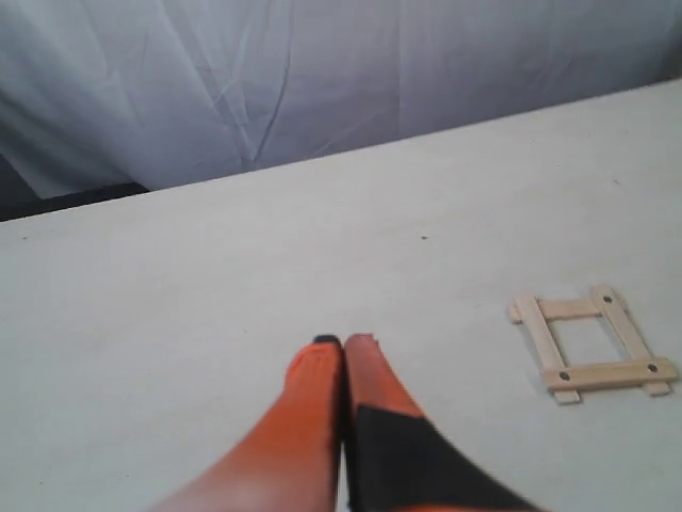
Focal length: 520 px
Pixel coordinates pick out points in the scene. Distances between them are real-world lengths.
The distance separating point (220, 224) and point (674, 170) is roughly 56cm.
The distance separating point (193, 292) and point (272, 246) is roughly 10cm.
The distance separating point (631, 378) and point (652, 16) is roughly 65cm.
